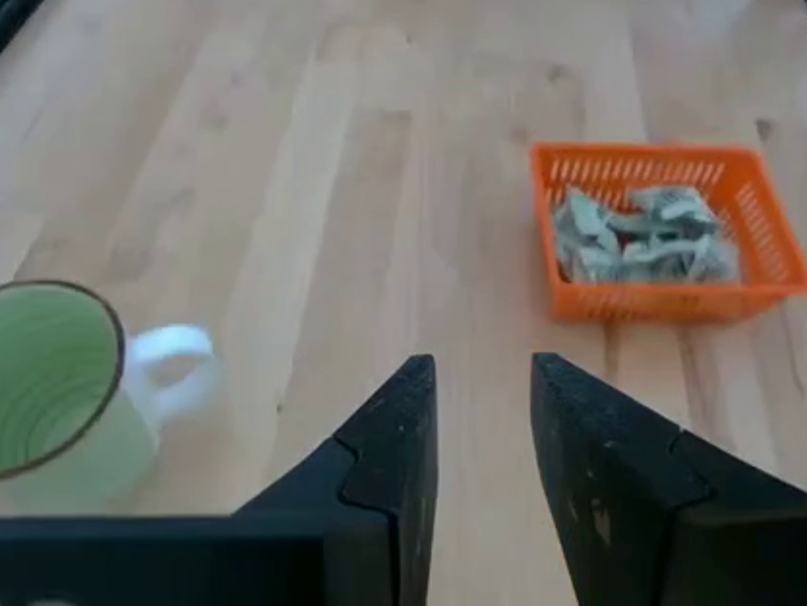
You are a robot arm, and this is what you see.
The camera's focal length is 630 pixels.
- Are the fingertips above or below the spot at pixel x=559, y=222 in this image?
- below
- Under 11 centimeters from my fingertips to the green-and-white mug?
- no
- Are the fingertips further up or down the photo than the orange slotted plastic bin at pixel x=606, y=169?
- down
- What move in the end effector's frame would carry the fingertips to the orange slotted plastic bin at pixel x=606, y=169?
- 11.3 centimeters right, then 2.8 centimeters down, then 31.9 centimeters forward
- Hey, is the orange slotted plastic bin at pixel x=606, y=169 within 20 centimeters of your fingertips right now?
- no
